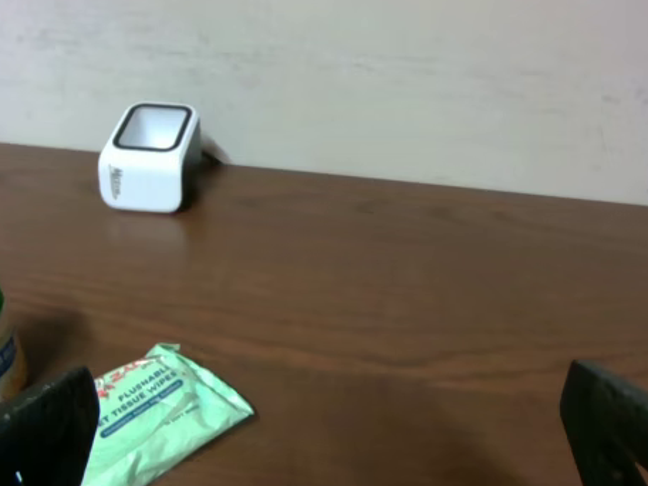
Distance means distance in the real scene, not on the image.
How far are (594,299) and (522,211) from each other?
0.552 ft

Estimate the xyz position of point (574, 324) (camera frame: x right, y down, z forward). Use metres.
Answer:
(0.208, 0.068, 0.380)

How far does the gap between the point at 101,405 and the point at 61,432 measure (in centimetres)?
18.6

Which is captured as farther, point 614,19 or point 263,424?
point 614,19

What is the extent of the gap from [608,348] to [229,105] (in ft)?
1.585

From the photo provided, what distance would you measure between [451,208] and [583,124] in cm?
19.2

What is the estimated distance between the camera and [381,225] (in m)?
0.500

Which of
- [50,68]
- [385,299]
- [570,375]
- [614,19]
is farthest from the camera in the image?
[50,68]

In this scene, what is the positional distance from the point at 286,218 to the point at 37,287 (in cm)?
24.0

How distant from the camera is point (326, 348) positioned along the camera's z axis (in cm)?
33.8

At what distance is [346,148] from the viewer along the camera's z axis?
1.957ft

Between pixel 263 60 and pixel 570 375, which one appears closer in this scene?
pixel 570 375

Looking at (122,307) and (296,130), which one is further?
(296,130)

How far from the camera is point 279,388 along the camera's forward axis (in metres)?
0.302

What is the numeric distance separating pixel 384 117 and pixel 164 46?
281 mm

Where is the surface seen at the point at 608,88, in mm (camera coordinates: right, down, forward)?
(331, -179, 529)

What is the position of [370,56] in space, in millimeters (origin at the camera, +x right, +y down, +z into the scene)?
(54, -219, 536)

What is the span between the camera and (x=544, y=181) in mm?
593

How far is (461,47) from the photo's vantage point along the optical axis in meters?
0.522

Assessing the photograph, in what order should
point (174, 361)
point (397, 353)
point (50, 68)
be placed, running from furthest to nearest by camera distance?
point (50, 68) → point (397, 353) → point (174, 361)

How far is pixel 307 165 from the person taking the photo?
2.016ft

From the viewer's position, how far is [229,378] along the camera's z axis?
1.006ft

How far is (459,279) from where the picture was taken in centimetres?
42.5
